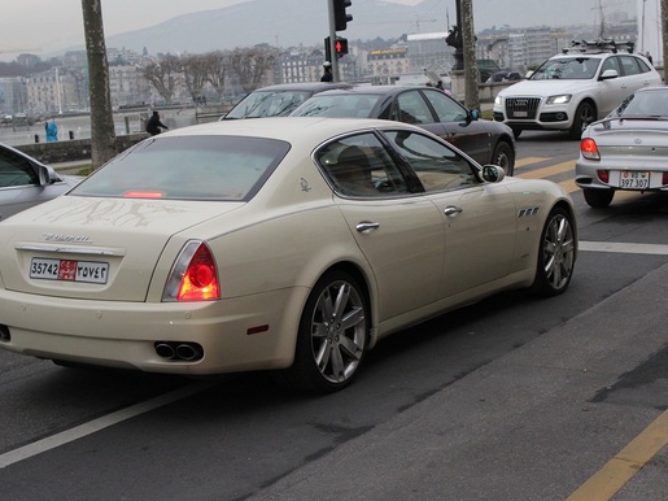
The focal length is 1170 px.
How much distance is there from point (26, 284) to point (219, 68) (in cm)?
5689

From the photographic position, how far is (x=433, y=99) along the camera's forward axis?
15900mm

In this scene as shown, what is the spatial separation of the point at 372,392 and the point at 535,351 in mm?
1340

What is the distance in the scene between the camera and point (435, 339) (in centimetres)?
778

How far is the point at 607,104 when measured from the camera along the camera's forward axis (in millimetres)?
24727

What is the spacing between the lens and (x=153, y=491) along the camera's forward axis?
510 cm

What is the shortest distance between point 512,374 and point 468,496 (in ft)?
6.60

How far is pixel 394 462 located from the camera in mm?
5325

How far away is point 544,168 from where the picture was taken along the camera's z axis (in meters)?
19.0

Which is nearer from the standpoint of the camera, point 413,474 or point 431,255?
point 413,474

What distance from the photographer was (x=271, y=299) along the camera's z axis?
5.99m

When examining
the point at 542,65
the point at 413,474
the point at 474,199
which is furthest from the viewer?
the point at 542,65

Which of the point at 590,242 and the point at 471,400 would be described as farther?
the point at 590,242

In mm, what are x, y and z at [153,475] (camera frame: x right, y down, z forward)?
(-813, 1015, 5297)

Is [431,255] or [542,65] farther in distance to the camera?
[542,65]

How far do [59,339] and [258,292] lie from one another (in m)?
1.08

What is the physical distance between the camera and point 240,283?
5.86 meters

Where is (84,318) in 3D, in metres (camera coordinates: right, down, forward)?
(-1.25, 0.34, 5.92)

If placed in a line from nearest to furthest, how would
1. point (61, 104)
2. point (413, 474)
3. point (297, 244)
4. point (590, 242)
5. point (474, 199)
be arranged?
point (413, 474) < point (297, 244) < point (474, 199) < point (590, 242) < point (61, 104)

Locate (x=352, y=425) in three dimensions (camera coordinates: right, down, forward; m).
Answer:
(0.09, 0.88, 5.94)

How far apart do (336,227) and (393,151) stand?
43.3 inches

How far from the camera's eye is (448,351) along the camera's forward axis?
7.44m

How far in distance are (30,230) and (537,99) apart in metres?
18.8
